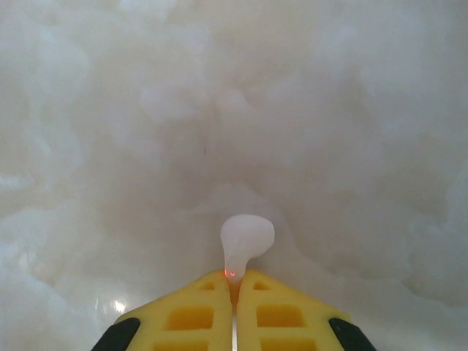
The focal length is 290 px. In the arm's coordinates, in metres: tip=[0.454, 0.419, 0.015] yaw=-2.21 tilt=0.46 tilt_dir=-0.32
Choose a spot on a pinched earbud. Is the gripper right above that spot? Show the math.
Pinched earbud: at (246, 237)
Going straight down, the gripper lands at: (236, 285)
Offset right in the picture ≈ 0.004 m
Offset up in the picture ≈ 0.017 m
Picture right, in the arm's axes = (cos(yaw), sin(yaw)) = (cos(-2.21), sin(-2.21)) = (-0.597, -0.803)
Picture up, in the arm's axes = (-sin(yaw), cos(yaw)) = (0.803, -0.597)
Move = offset right × picture right + offset up × picture up = 0.004 × (-0.597, -0.803) + 0.017 × (0.803, -0.597) = (0.011, -0.013) m
New position = tip + move = (0.454, 0.419) + (0.011, -0.013) = (0.465, 0.406) m
Length of the move = √(0.011² + (-0.013)²) = 0.017 m
Lined up (within 0.02 m)? 0.017 < 0.02, so yes
